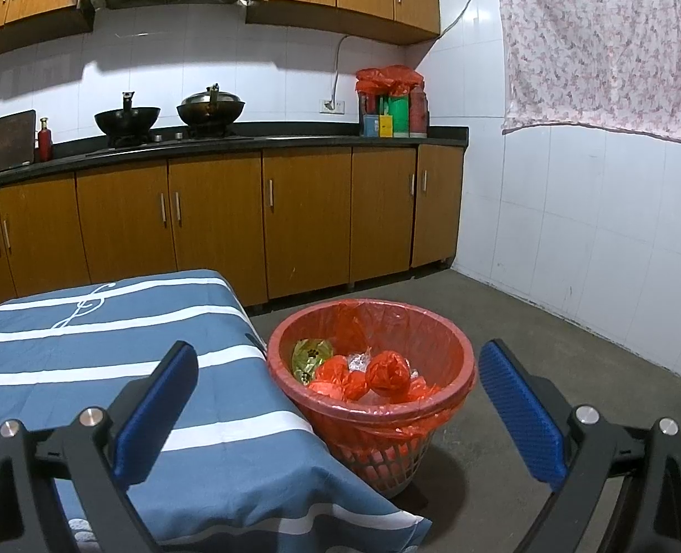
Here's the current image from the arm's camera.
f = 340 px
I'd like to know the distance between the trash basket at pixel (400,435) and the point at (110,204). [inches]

~48.5in

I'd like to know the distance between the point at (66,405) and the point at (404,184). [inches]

~63.5in

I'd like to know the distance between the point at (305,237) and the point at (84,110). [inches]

~53.6in

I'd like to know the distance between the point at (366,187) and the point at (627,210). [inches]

~47.3in

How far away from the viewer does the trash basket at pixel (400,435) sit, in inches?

~13.0in

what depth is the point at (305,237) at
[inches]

~58.4in

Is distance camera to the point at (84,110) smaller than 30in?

nope

